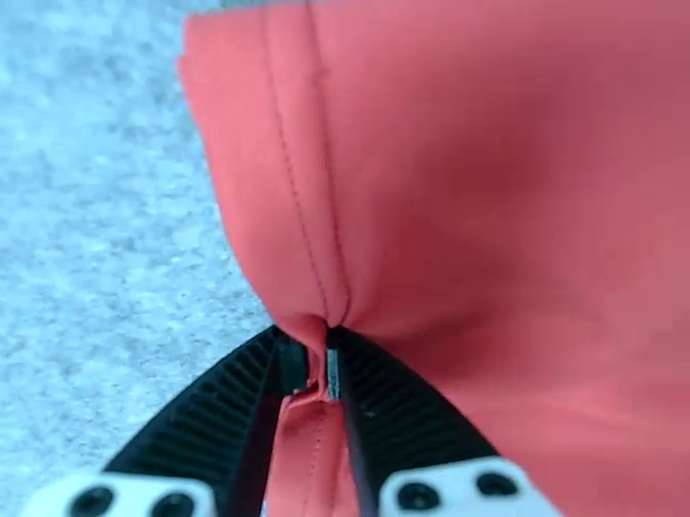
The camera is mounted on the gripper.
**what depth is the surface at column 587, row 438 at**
0.14 m.

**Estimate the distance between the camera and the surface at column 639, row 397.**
0.14 m.

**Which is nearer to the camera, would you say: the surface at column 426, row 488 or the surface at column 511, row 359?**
The surface at column 426, row 488.

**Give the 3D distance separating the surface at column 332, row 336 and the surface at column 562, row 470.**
0.08 m.

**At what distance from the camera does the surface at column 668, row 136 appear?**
0.10 m.

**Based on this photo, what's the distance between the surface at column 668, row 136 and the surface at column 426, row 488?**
0.09 m.

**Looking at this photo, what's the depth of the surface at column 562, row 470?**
0.14 m.

